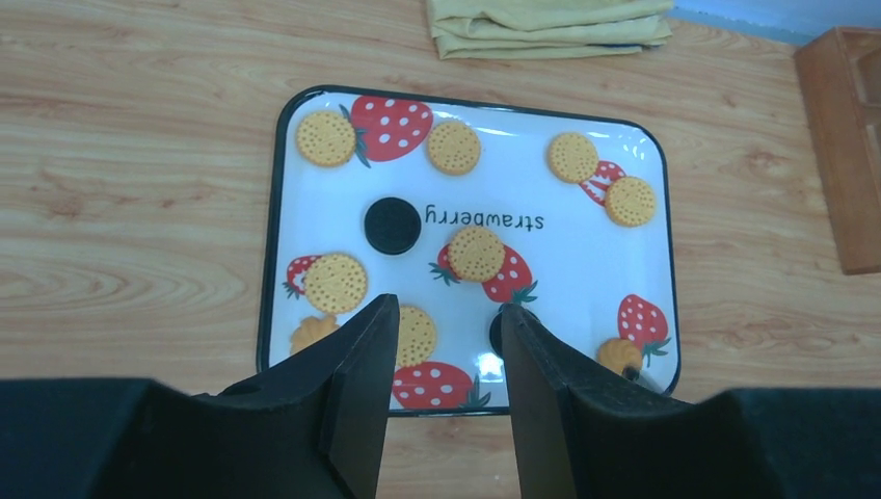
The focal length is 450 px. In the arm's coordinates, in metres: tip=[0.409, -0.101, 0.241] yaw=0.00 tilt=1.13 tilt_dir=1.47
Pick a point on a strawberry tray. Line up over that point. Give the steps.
Strawberry tray: at (585, 272)
Where the gripper would land: (392, 341)
Gap right in the image ≈ 0.170 m
Gap up in the image ≈ 0.065 m
Image right, in the arm's axes = (cos(yaw), sin(yaw)) = (cos(0.00), sin(0.00)) = (1.000, 0.000)
Image up, in the arm's axes = (-sin(yaw), cos(yaw)) = (0.000, 1.000)
Move = gap right × image right + gap up × image up = 0.170 × (1.000, 0.000) + 0.065 × (0.000, 1.000) = (0.170, 0.065) m
Goal = tip + move = (0.409, -0.101) + (0.170, 0.065) = (0.579, -0.036) m
Length of the move = √(0.170² + 0.065²) = 0.182 m
Lined up before the move (within 0.02 m)? 0.182 ≥ 0.02, so no
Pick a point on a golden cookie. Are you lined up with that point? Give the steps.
Golden cookie: at (335, 281)
Where the gripper would land: (392, 341)
Gap right in the image ≈ -0.048 m
Gap up in the image ≈ 0.045 m
Image right, in the arm's axes = (cos(yaw), sin(yaw)) = (cos(0.00), sin(0.00)) = (1.000, 0.000)
Image up, in the arm's axes = (-sin(yaw), cos(yaw)) = (0.000, 1.000)
Move = gap right × image right + gap up × image up = -0.048 × (1.000, 0.000) + 0.045 × (0.000, 1.000) = (-0.048, 0.045) m
Goal = tip + move = (0.409, -0.101) + (-0.048, 0.045) = (0.361, -0.056) m
Length of the move = √((-0.048)² + 0.045²) = 0.066 m
Lined up (within 0.02 m)? 0.066 ≥ 0.02, so no
